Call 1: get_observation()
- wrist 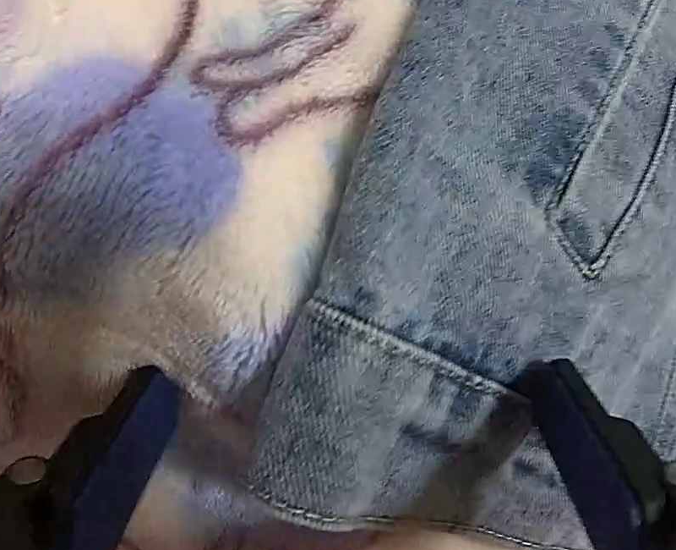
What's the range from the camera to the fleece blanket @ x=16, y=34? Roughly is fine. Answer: ~7 cm
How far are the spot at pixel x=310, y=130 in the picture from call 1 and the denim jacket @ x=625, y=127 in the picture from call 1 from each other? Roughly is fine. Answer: ~9 cm
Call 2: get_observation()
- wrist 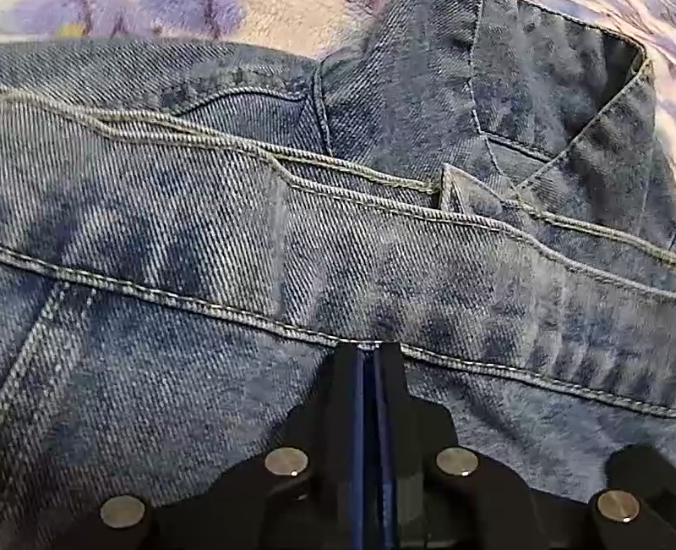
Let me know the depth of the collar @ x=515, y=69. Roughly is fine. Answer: ~17 cm
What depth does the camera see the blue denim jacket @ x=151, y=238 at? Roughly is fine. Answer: ~10 cm
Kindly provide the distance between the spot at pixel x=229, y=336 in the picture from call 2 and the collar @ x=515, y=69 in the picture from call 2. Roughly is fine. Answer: ~14 cm
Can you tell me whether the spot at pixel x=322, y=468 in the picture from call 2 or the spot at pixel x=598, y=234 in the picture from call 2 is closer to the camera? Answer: The spot at pixel x=322, y=468 in the picture from call 2
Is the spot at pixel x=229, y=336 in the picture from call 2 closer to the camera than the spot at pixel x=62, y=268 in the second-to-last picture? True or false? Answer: False
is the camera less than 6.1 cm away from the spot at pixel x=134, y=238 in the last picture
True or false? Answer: False
